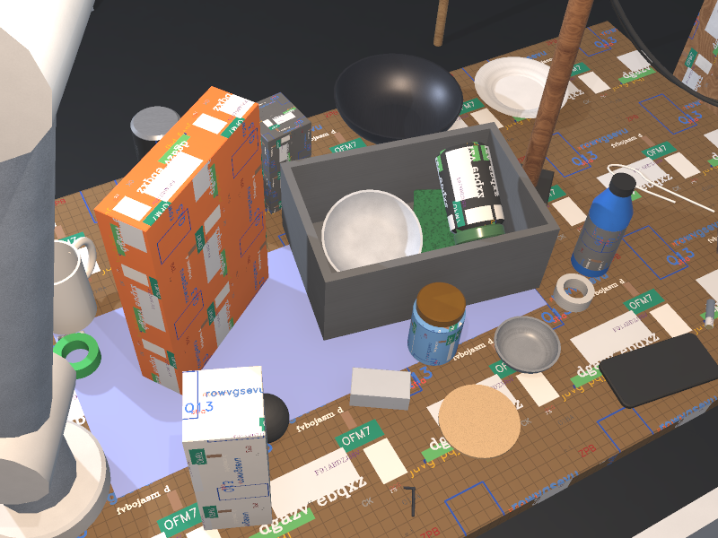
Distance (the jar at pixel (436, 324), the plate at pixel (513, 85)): 22.4 inches
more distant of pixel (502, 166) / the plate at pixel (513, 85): the plate at pixel (513, 85)
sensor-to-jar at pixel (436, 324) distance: 38.3 inches
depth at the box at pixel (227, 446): 29.8 inches
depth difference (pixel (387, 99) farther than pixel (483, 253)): 12.6 inches
